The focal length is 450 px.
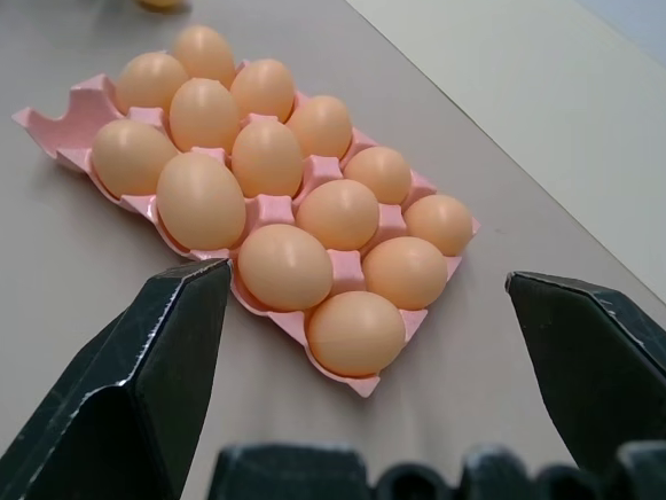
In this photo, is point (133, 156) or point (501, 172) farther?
point (501, 172)

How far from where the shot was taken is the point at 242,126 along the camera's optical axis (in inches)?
10.64

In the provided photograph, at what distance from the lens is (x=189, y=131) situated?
24.4cm

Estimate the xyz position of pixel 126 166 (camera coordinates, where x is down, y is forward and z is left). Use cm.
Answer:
(-3.9, 21.4, 9.7)

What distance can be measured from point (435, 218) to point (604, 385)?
7.42 inches

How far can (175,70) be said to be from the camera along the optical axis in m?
0.26

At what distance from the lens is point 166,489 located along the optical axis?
0.07 metres

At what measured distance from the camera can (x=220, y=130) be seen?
0.25 metres

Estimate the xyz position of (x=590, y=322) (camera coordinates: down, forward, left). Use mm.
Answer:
(12, 72, -42)

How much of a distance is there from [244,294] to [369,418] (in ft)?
0.26

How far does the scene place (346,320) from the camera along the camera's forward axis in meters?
0.20

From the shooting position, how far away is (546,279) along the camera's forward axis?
0.295 ft

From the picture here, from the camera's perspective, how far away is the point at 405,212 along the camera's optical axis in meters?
0.27

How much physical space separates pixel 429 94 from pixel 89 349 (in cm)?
38.6

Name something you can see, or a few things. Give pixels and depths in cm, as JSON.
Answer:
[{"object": "pink carton", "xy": [63, 122], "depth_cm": 24.5}]

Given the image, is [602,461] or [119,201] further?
[119,201]

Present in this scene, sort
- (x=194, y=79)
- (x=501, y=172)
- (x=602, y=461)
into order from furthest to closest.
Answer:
(x=501, y=172)
(x=194, y=79)
(x=602, y=461)

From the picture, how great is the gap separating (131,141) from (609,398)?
216mm
